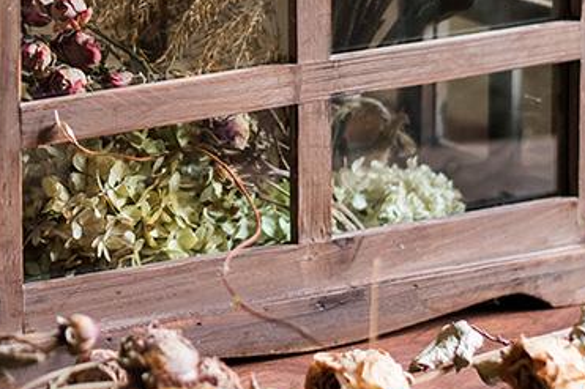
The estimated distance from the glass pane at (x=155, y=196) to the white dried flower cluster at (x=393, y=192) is 13 cm.
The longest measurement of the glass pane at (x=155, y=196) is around 12 cm.
